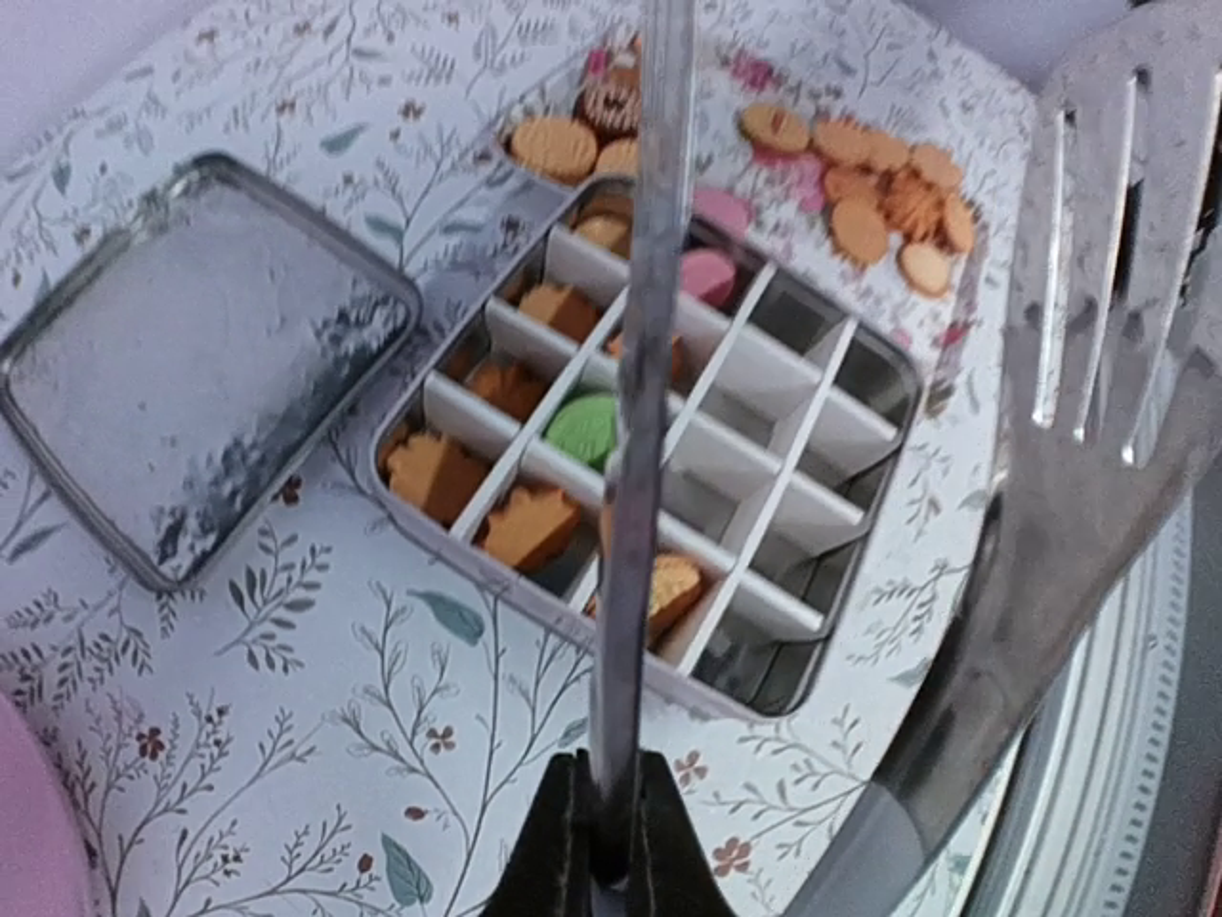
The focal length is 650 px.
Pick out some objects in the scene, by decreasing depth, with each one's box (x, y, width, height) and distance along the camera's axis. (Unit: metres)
brown cookie: [865, 130, 46, 44], 0.384 m
brown cookie: [811, 118, 60, 48], 0.381 m
brown cookie: [739, 103, 71, 52], 0.380 m
brown cookie: [911, 143, 51, 48], 0.379 m
brown cookie: [823, 166, 57, 40], 0.376 m
brown cookie: [941, 195, 35, 59], 0.376 m
brown cookie: [897, 243, 54, 55], 0.367 m
brown cookie: [831, 199, 57, 68], 0.360 m
brown cookie: [577, 78, 65, 65], 0.344 m
pink cookie: [693, 185, 59, 54], 0.343 m
brown cookie: [594, 138, 46, 38], 0.337 m
brown cookie: [510, 117, 88, 68], 0.331 m
brown cookie: [575, 216, 57, 42], 0.302 m
brown cookie: [519, 283, 81, 59], 0.285 m
pink cookie: [680, 248, 55, 61], 0.281 m
clear plastic tray: [367, 180, 553, 536], 0.280 m
green cookie: [544, 394, 73, 78], 0.250 m

